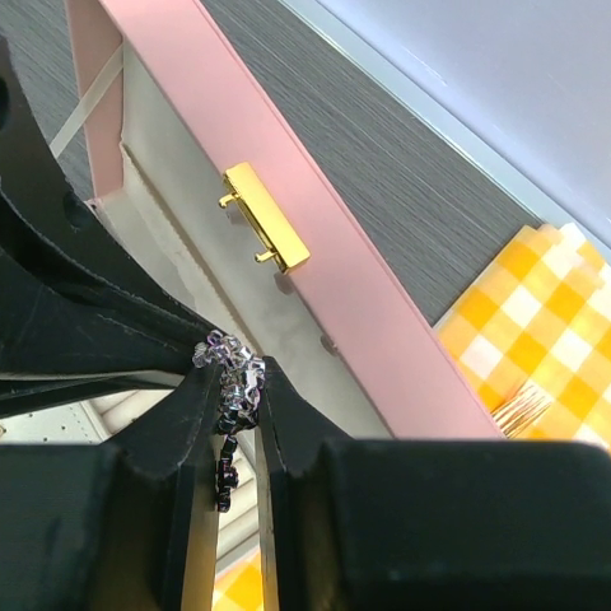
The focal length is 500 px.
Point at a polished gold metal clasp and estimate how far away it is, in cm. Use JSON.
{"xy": [250, 194], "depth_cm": 13.2}
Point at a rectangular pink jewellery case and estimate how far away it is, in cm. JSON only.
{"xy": [360, 308], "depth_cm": 13.3}
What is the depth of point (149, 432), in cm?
8.5
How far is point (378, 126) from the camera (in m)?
0.411
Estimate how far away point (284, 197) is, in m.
0.139
